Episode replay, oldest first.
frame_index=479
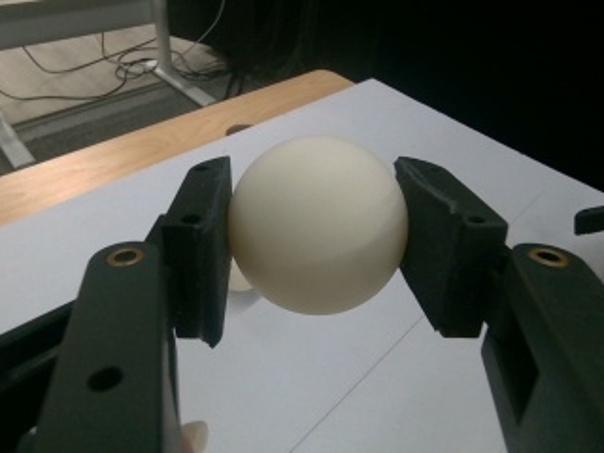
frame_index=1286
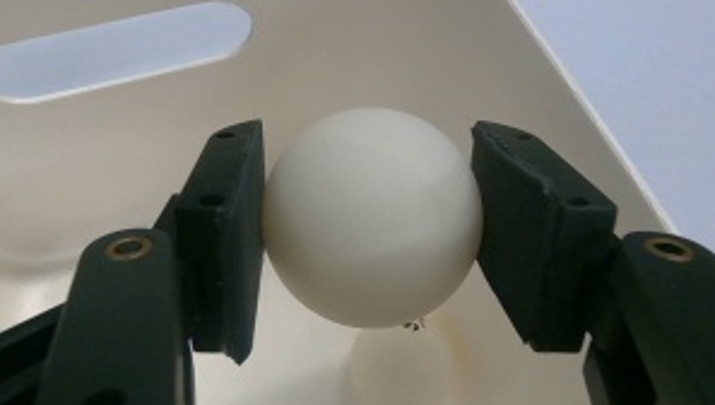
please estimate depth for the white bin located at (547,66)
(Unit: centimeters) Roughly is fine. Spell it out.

Eleven centimetres.

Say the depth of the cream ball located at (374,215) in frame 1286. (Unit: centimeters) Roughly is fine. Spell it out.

Ten centimetres.

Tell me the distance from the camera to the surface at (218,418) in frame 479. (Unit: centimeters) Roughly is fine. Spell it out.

Twenty-six centimetres.

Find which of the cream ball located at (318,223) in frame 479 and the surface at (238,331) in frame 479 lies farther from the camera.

The surface at (238,331) in frame 479.

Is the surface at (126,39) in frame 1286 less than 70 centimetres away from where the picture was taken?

Yes.

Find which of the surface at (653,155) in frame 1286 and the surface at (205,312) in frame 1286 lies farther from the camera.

The surface at (653,155) in frame 1286.

